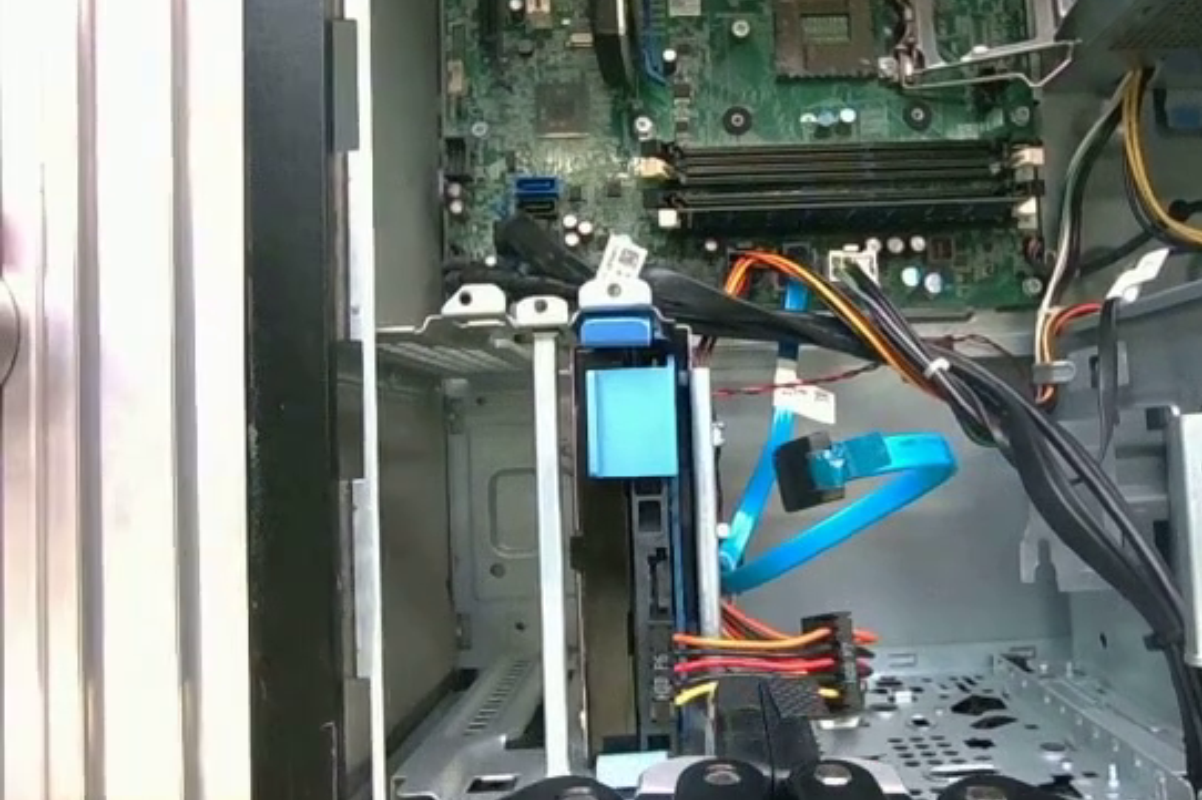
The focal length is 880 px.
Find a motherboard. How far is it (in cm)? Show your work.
Pixel: (701, 32)
Endpoints: (444, 76), (1030, 76)
Apparent size = 1030 - 444 = 586 px
Real size: about 23.3 cm
Distance from the camera = focal length * real size / apparent size = 880 * 23.3 / 586 = 35.0 cm
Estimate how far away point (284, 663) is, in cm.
19.0
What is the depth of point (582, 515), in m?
0.21
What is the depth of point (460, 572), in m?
0.36
